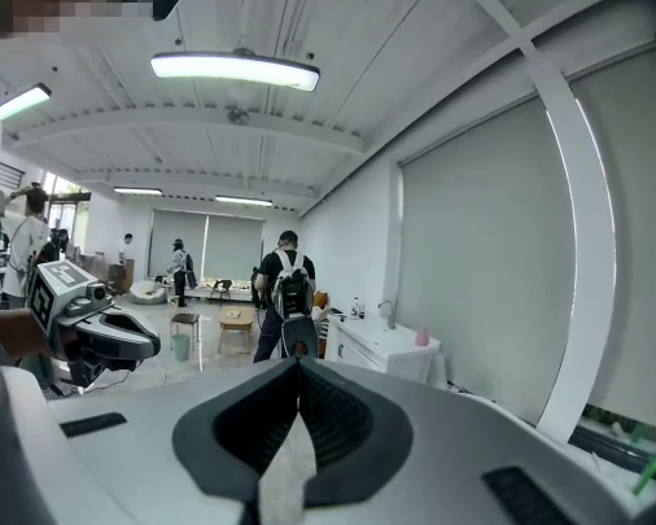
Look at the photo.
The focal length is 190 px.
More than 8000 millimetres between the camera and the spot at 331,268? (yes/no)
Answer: No
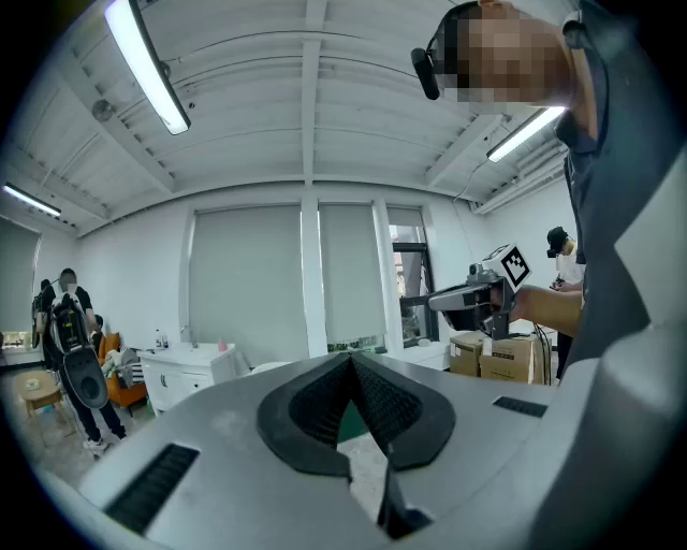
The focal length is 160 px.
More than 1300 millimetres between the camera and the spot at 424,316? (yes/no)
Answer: Yes
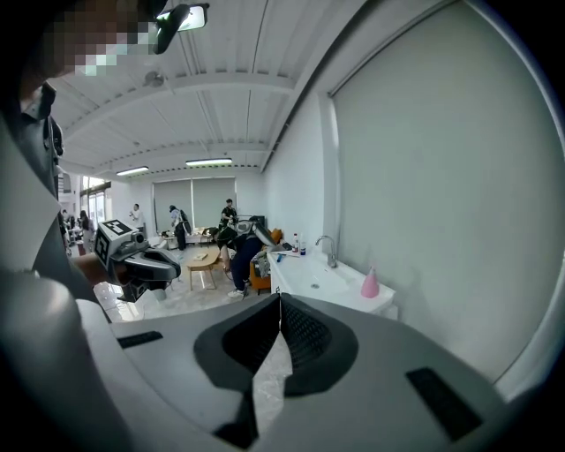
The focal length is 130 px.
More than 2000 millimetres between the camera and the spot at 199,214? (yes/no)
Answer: Yes
